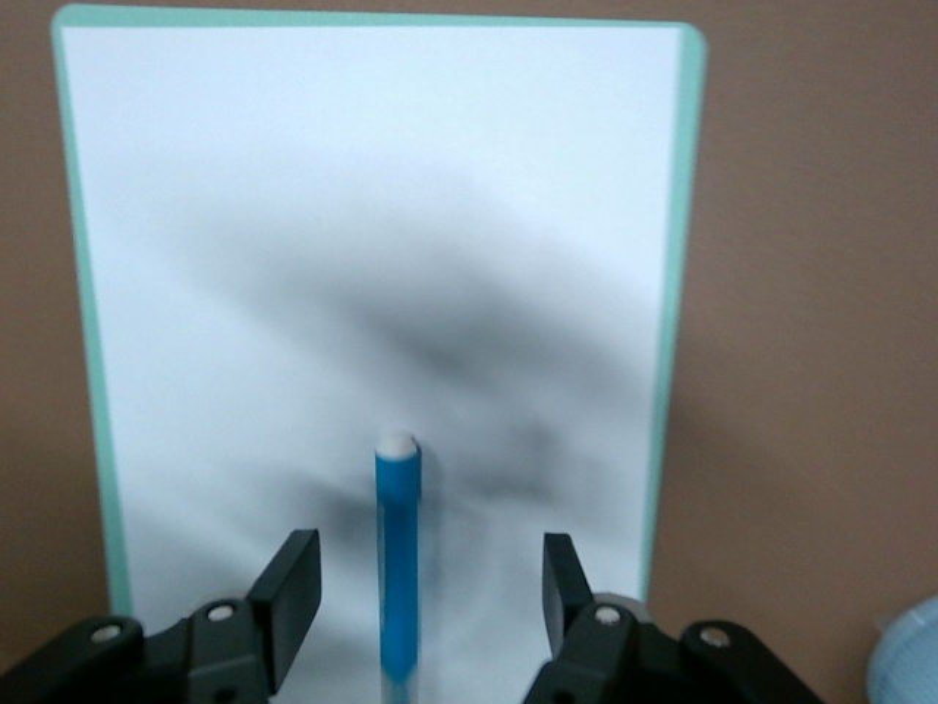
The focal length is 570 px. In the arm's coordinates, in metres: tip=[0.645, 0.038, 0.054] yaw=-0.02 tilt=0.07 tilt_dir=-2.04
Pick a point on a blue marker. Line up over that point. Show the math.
Blue marker: pixel (399, 451)
Where the gripper would land: (447, 482)
Offset right in the picture: about -0.017 m
Offset up in the picture: about 0.015 m
Picture right, in the arm's axes = (cos(yaw), sin(yaw)) = (cos(-0.02), sin(-0.02)) = (1.000, -0.020)
Picture up, in the arm's axes = (-sin(yaw), cos(yaw)) = (0.020, 1.000)
Move = offset right * picture right + offset up * picture up = -0.017 * (1.000, -0.020) + 0.015 * (0.020, 1.000) = (-0.017, 0.015) m
Goal = tip + move = (0.645, 0.038) + (-0.017, 0.015) = (0.628, 0.053) m
Distance to move = sqrt((-0.017)^2 + 0.015^2) = 0.023 m
Lined up before moving (within 0.02 m)? 0.023 >= 0.02, so no
